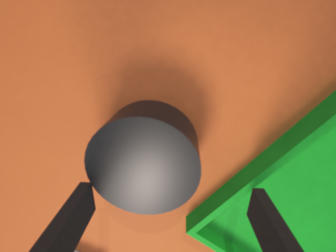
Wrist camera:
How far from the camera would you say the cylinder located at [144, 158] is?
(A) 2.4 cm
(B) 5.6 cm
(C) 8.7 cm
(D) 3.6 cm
(C)
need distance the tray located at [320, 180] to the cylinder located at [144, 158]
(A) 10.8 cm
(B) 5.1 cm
(A)
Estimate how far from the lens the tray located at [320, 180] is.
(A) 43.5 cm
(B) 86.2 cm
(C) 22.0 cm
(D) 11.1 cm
(D)
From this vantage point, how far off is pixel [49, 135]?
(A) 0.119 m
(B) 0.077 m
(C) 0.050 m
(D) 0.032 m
(A)
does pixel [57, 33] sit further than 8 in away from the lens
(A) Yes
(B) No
(B)
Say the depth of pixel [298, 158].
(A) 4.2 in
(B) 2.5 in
(A)
